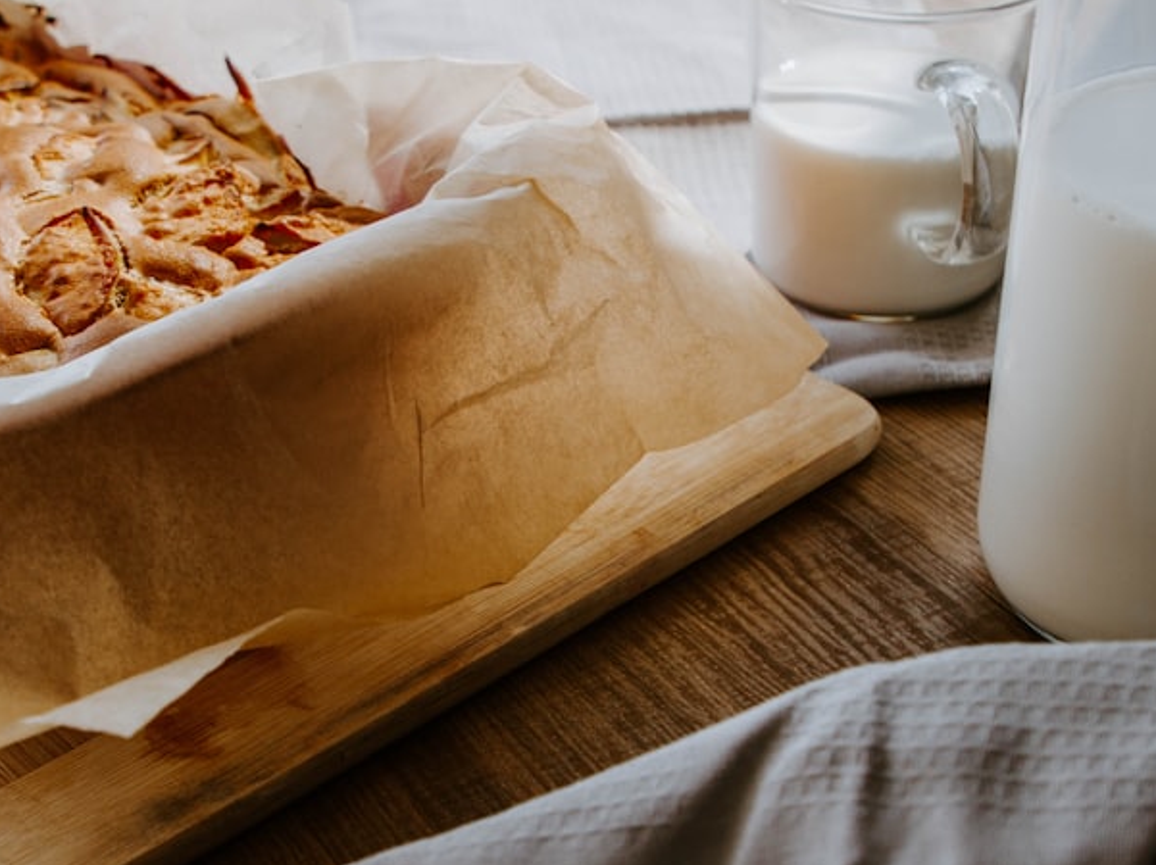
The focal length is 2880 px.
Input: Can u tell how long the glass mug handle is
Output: About 4.5 centimetres
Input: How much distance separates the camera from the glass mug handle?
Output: About 65.8 centimetres
